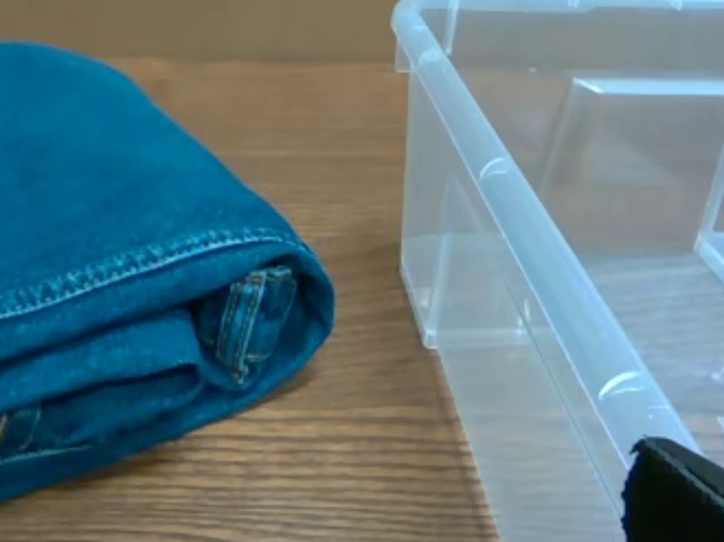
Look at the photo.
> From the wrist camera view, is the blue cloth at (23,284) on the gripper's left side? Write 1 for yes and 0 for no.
1
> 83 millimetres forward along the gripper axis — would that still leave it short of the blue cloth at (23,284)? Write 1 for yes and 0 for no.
1
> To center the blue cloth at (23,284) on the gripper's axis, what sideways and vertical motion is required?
left: 88 millimetres and down: 57 millimetres
